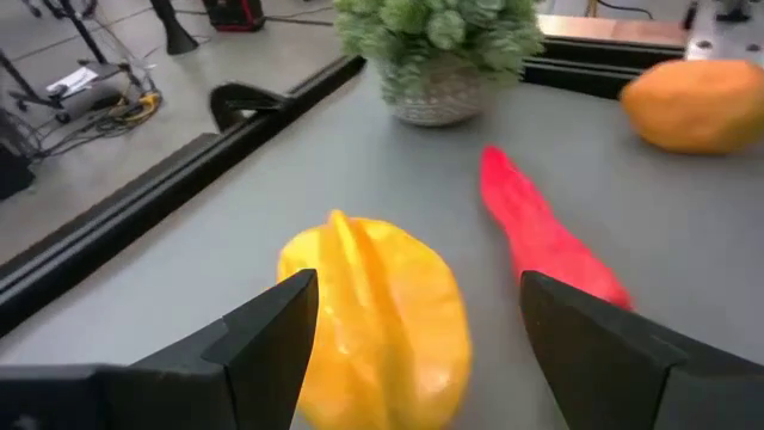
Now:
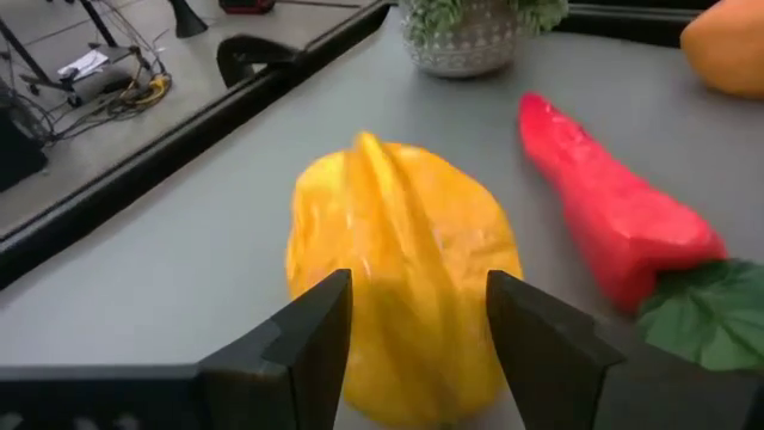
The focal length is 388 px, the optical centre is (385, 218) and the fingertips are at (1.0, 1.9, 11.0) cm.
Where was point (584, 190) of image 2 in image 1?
[525, 246]
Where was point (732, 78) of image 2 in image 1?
[663, 137]
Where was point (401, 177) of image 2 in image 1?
[366, 251]
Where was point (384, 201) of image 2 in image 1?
[351, 273]
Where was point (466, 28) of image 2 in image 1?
[434, 86]
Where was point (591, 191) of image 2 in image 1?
[530, 247]
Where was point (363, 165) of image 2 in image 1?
[335, 241]
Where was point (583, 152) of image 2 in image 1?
[529, 209]
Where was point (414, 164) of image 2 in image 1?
[378, 238]
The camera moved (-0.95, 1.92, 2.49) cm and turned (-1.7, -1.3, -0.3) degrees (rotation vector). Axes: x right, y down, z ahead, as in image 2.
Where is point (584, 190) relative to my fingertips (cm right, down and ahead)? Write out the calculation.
In image 1: (525, 246)
Lens distortion: small
Without the rotation = (525, 246) rotated by (1.7, 1.3, 0.3) degrees = (535, 235)
Parallax in x = 535 - 584 = -49 px
Pixels from centre = 535 - 385 = 150 px
Depth = (focal length * move right - pixels from centre * move ahead) / parallax = (388 * (-0.95) - 150 * 2.49) / (-49) = (-368.6 - 373.5) / (-49) = -742.1 / (-49) = 15.1 cm
Right of the camera = (x - centre x) * depth / focal length = (584 - 385) * 15.1 / 388 = 7.7 cm
Down from the camera = (y - centre y) * depth / focal length = (190 - 218) * 15.1 / 388 = -1.1 cm
Offset = (right, down, depth) - fingertips = (7.7, -1.1, 15.1) - (1.0, 1.9, 11.0) = (6.7, -3.0, 4.1) cm
Would the fingertips close on that exact spot? no
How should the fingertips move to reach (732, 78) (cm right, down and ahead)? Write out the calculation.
In image 1: (663, 137)
Lens distortion: small
Without the rotation = (663, 137) rotated by (1.7, 1.3, 0.3) degrees = (679, 125)
Parallax in x = 679 - 732 = -53 px
Pixels from centre = 679 - 385 = 294 px
Depth = (focal length * move right - pixels from centre * move ahead) / parallax = (388 * (-0.95) - 294 * 2.49) / (-53) = (-368.6 - 732.06) / (-53) = -1100.66 / (-53) = 20.8 cm
Right of the camera: about 18.8 cm
Down from the camera: about -7.6 cm
Offset = (right, down, depth) - fingertips = (18.8, -7.6, 20.8) - (1.0, 1.9, 11.0) = (17.8, -9.5, 9.8) cm
Would the fingertips close on that exact spot? no
